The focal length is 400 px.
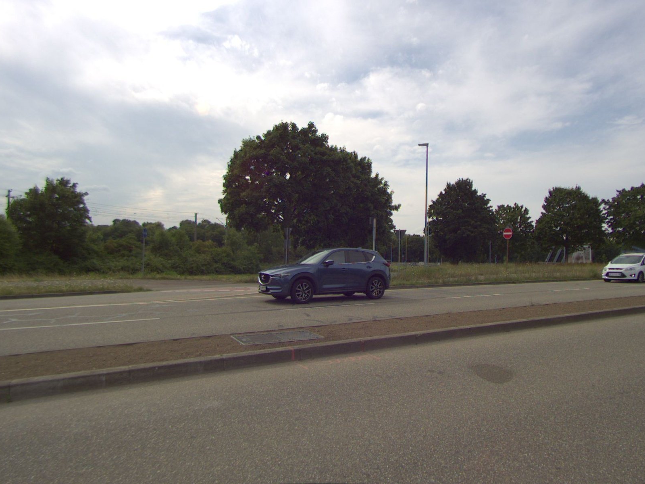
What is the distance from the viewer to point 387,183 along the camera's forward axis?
131 feet

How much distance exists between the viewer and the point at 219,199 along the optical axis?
31.4 metres

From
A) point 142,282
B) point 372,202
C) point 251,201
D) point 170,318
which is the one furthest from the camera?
point 372,202

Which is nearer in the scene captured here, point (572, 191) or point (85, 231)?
point (85, 231)

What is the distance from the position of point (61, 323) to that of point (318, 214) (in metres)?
25.8

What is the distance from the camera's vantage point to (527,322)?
25.0 ft

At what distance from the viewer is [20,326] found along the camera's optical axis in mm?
8017

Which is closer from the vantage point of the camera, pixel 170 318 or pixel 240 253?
pixel 170 318

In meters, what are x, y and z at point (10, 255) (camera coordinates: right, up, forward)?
(-32.85, -1.37, 41.89)

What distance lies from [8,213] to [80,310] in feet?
156

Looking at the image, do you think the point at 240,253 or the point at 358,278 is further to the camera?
the point at 240,253

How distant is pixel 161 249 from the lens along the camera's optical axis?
65101mm

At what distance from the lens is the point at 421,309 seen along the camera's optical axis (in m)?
10.00

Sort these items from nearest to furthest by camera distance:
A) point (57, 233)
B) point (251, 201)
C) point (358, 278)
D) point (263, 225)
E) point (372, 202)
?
point (358, 278) → point (251, 201) → point (263, 225) → point (372, 202) → point (57, 233)

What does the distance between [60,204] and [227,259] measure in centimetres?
2994

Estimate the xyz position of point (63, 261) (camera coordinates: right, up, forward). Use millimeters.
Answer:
(-30374, -2259, 46523)

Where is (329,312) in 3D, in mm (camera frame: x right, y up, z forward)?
(155, -1646, 9581)

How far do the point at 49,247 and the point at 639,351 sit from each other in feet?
195

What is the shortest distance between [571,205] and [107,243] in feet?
246

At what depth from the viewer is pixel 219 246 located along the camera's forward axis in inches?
2962

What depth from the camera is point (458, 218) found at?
2542 inches

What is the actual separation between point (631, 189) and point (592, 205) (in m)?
5.98

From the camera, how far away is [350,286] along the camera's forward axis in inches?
493
